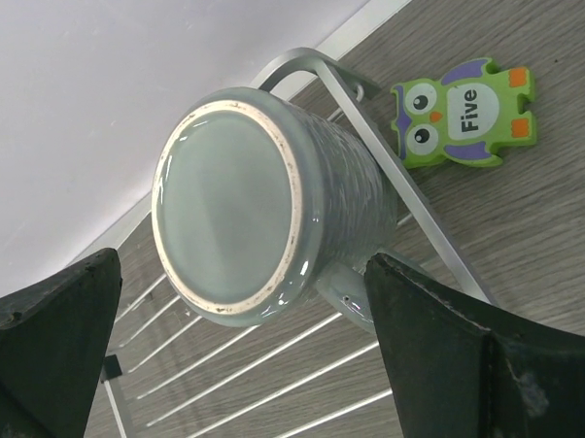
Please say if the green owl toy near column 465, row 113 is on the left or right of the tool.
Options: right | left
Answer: right
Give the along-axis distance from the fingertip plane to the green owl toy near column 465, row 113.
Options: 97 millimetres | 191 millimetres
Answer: 97 millimetres
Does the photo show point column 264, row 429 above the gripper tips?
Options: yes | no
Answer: no
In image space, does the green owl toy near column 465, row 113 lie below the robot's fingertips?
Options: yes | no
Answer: no
